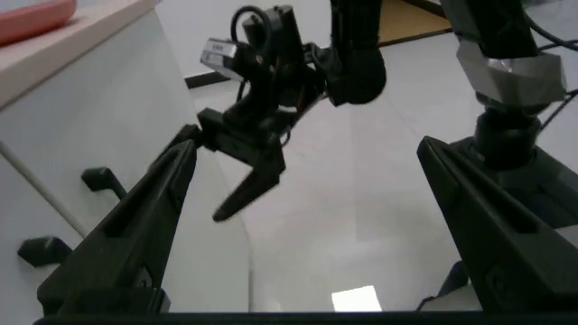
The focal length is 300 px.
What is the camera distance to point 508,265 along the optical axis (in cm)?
7.9

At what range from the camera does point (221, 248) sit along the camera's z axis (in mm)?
657

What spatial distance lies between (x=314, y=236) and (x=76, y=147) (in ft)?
2.65

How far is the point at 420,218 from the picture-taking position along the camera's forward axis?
3.295 feet

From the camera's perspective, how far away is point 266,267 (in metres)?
0.93

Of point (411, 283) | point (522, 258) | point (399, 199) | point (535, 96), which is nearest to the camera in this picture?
point (522, 258)

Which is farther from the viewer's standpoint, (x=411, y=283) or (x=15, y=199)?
(x=411, y=283)

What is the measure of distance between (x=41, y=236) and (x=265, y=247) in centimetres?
78.8

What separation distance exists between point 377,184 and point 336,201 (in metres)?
0.19

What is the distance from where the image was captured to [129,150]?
0.38 metres

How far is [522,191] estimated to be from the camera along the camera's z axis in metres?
0.47

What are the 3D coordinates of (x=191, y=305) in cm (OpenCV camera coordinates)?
(-15.1, 21.6, 45.8)

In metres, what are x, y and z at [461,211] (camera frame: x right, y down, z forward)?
(0.059, 0.016, 0.101)

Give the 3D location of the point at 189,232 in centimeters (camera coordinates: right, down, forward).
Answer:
(-17.1, 11.4, 50.8)

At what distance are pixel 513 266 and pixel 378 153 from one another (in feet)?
4.17

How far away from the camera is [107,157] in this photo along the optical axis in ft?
1.09

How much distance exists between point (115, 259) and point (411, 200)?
1.11 metres

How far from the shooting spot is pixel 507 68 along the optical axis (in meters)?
0.39

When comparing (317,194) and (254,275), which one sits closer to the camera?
(254,275)

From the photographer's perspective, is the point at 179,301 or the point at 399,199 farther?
the point at 399,199

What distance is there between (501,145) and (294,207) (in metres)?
0.73

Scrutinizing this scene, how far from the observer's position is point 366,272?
87.9 cm

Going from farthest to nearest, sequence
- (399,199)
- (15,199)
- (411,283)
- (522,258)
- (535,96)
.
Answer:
(399,199) > (411,283) > (535,96) > (15,199) > (522,258)
